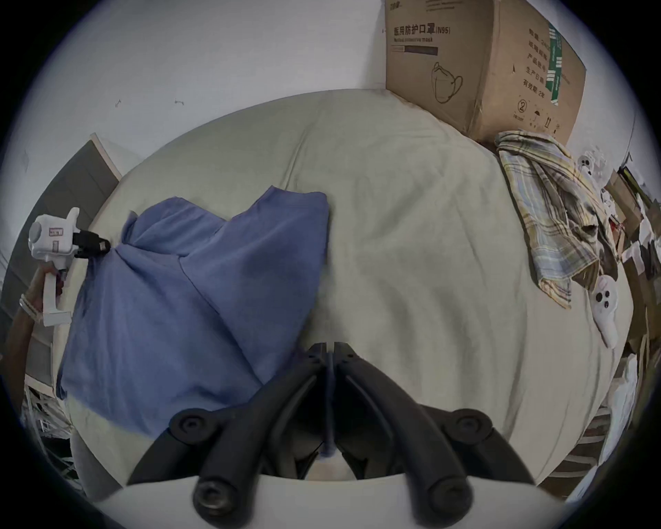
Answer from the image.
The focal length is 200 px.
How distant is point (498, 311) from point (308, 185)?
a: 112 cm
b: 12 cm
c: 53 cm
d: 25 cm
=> d
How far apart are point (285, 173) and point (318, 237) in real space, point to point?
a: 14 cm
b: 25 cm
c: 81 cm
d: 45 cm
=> a
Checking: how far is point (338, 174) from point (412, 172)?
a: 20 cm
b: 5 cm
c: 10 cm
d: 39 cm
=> c
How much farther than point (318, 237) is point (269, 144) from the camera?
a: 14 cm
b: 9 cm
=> a
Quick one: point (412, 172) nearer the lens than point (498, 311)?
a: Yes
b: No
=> b
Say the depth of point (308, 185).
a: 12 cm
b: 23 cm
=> b
